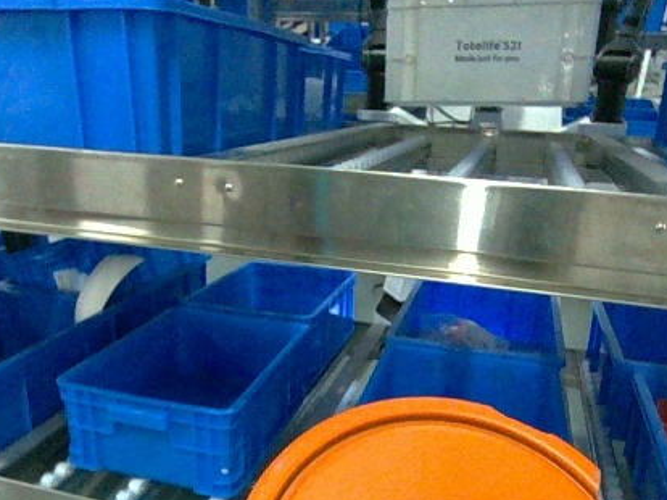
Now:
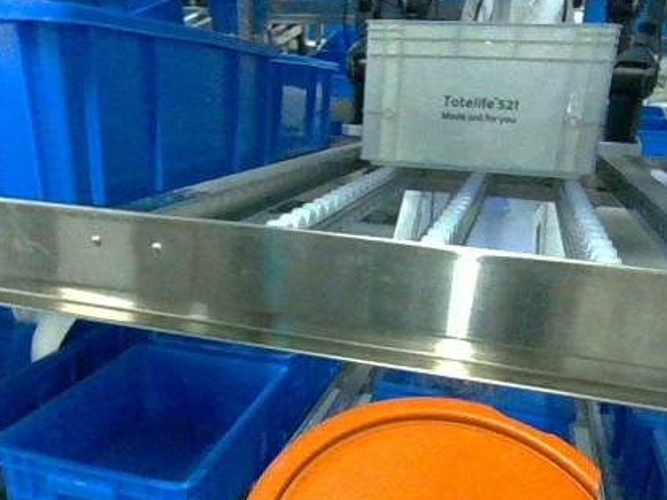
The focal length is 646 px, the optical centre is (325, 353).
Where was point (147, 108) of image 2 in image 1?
[212, 83]
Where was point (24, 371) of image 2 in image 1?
[70, 329]
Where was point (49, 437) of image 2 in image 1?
[102, 381]
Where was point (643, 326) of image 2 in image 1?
[606, 238]
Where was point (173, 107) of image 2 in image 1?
[229, 83]
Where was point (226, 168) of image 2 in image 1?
[265, 138]
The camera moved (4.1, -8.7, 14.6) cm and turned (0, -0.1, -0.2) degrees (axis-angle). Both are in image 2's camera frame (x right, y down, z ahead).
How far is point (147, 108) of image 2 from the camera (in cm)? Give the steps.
Same point in image 1: (212, 83)
Lens distortion: small
With the camera's turn undone = (212, 83) rotated by (0, 0.1, 0.2) degrees = (214, 83)
Shift in x = 214 - 147 = 67 px
Pixels from centre = 214 - 325 = -111 px
Depth = (focal length * move right - pixels from centre * move ahead) / shift = (646 * 4.1 - (-111) * 14.6) / 67 = (2648.6 - (-1620.6)) / 67 = 4269.2 / 67 = 63.7 cm
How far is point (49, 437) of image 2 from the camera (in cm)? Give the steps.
Same point in image 1: (102, 381)
Lens distortion: small
With the camera's turn undone = (102, 381) rotated by (0, 0.1, 0.2) degrees = (103, 380)
Shift in y = 380 - 437 = -57 px
Pixels from centre = 380 - 353 = 27 px
Depth = (focal length * move down - pixels from centre * move ahead) / shift = (646 * (-8.7) - 27 * 14.6) / (-57) = (-5620.2 - 394.2) / (-57) = -6014.4 / (-57) = 105.5 cm
